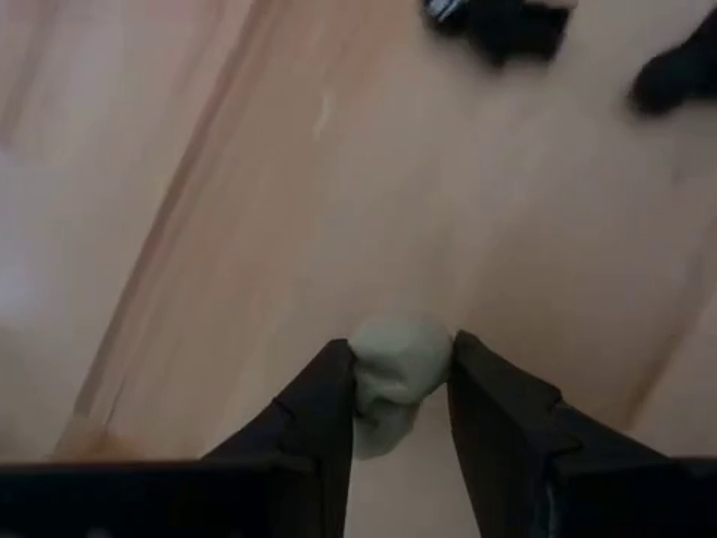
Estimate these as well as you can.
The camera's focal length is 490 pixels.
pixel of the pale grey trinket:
column 396, row 359
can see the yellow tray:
NO.
